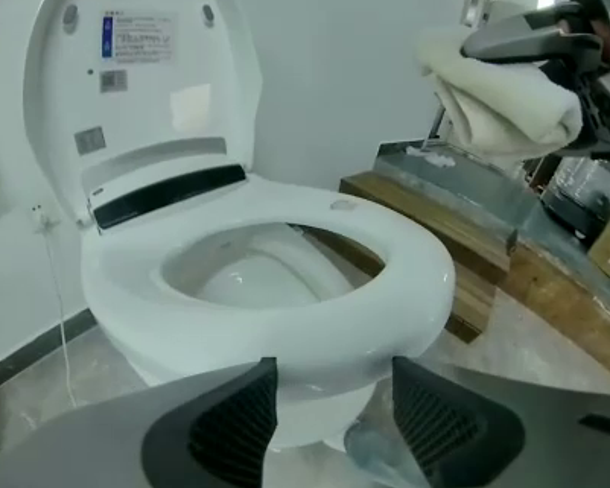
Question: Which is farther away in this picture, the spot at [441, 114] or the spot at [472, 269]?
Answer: spot at [441, 114]

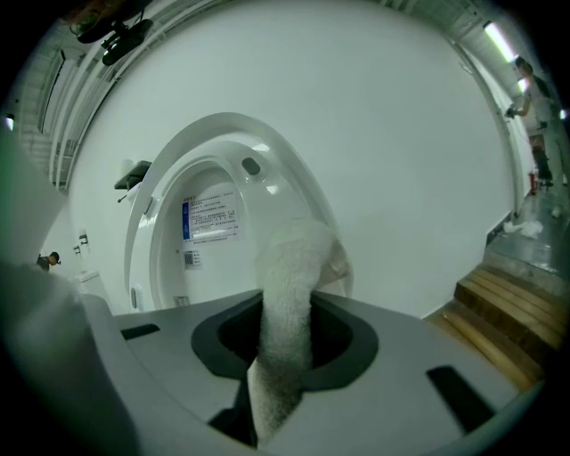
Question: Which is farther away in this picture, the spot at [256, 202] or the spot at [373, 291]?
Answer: spot at [373, 291]

